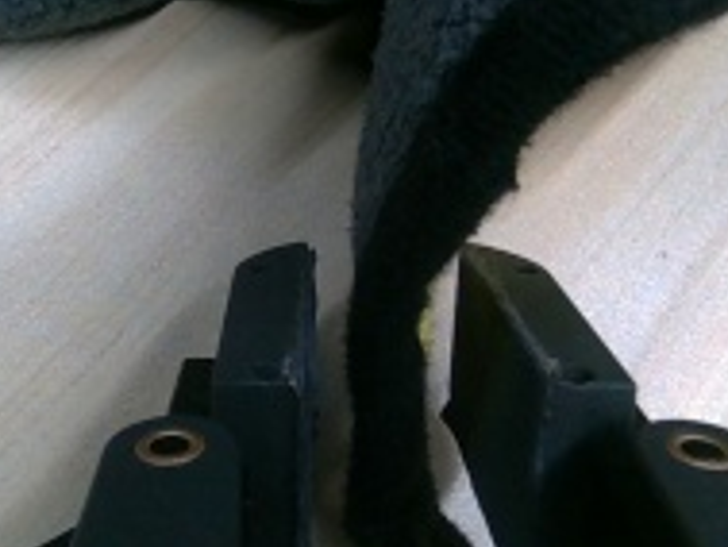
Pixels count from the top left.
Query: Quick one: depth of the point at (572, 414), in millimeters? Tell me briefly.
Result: Measured from the camera, the point at (572, 414) is 73 millimeters away.
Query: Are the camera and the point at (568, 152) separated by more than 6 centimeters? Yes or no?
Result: yes
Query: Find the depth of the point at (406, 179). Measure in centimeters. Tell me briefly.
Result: In camera coordinates, the point at (406, 179) has a depth of 7.4 centimeters.
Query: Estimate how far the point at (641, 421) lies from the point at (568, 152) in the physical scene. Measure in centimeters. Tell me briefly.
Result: Between the point at (568, 152) and the point at (641, 421), the distance is 7.0 centimeters.
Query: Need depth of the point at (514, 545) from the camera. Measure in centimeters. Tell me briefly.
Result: In camera coordinates, the point at (514, 545) has a depth of 8.0 centimeters.
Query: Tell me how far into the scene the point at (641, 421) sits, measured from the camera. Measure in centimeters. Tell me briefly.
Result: The point at (641, 421) is at a depth of 7.5 centimeters.
